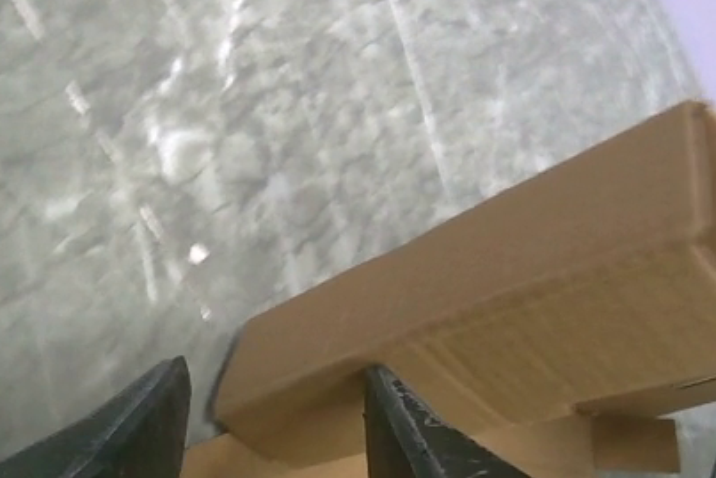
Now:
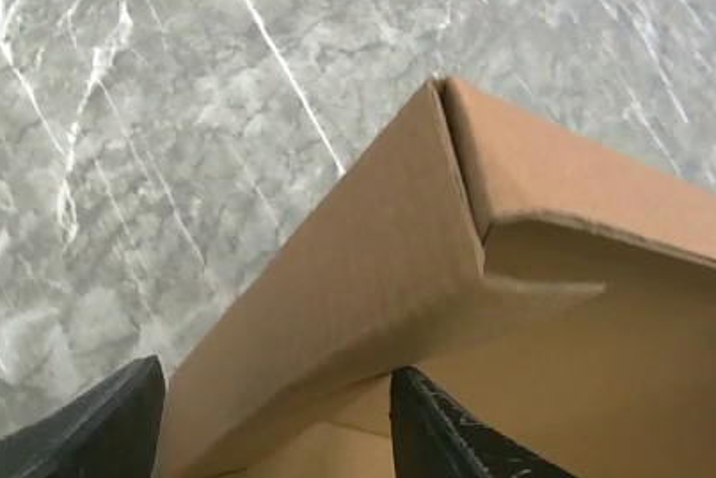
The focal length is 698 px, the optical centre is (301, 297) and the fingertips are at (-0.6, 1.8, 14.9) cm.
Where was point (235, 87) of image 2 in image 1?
[359, 15]
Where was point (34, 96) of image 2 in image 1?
out of view
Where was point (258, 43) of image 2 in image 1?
out of view
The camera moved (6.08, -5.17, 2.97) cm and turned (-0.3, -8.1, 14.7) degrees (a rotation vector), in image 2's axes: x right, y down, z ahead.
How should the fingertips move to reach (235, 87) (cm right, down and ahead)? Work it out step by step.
In image 1: (359, 15)
Lens distortion: small
Corrected for the turn = (359, 15) rotated by (0.3, 8.1, -14.7) degrees = (383, -12)
Disparity in x = 383 - 235 = 148 px
Pixels from centre = 383 - 301 = 82 px
Depth = (focal length * move right - pixels from centre * move ahead) / disparity = (698 * 6.08 - 82 * 2.97) / 148 = (4243.84 - 243.54) / 148 = 4000.3 / 148 = 27.0 cm
Right of the camera = (x - centre x) * depth / focal length = (235 - 301) * 27.0 / 698 = -2.6 cm
Down from the camera = (y - centre y) * depth / focal length = (87 - 297) * 27.0 / 698 = -8.1 cm
From the fingertips = (right, down, depth) - fingertips = (-2.6, -8.1, 27.0) - (-0.6, 1.8, 14.9) = (-2.0, -9.9, 12.1) cm
Between the fingers? no
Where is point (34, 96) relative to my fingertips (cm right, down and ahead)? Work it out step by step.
In image 1: out of view, so can't triangulate
Depth by eye ~ 22.9 cm
Right of the camera = (x - centre x) * depth / focal length = (34 - 301) * 22.9 / 698 = -8.8 cm
Down from the camera = (y - centre y) * depth / focal length = (96 - 297) * 22.9 / 698 = -6.6 cm
From the fingertips = (right, down, depth) - fingertips = (-8.8, -6.6, 22.9) - (-0.6, 1.8, 14.9) = (-8.2, -8.4, 8.0) cm
Between the fingers? no
